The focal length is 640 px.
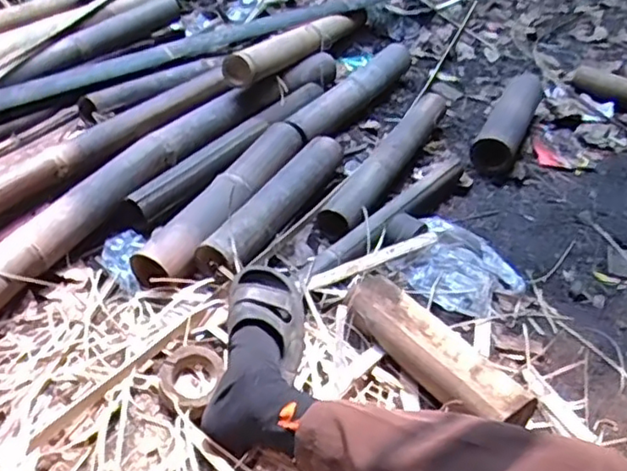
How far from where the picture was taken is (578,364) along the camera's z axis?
0.942 m

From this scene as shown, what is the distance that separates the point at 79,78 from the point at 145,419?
2.483ft

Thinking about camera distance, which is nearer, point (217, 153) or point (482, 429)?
point (482, 429)

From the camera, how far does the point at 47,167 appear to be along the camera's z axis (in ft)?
3.536

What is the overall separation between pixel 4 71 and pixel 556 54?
1.440m

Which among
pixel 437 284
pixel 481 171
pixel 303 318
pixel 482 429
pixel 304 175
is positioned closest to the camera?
pixel 482 429

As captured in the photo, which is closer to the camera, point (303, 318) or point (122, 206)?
point (303, 318)

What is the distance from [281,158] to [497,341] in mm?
519

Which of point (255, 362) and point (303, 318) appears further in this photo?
point (303, 318)

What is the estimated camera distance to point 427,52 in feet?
5.791

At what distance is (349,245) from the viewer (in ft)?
3.466

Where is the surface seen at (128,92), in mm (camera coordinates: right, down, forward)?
(-364, -280, 1257)

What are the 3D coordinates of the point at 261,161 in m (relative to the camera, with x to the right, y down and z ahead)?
(-0.095, -0.136, 1.178)

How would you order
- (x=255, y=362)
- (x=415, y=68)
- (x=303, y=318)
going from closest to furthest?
(x=255, y=362)
(x=303, y=318)
(x=415, y=68)

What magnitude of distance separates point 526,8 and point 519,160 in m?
1.075

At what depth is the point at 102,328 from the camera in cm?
92.4

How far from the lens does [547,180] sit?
1.334 meters

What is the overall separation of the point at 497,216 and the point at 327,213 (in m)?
0.333

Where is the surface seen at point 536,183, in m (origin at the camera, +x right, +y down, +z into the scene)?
(0.456, -0.107, 1.312)

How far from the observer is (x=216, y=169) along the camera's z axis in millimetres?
1222

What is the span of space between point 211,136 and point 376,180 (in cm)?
33.9

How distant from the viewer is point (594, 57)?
182.1cm

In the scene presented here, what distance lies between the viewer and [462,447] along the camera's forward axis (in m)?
0.584
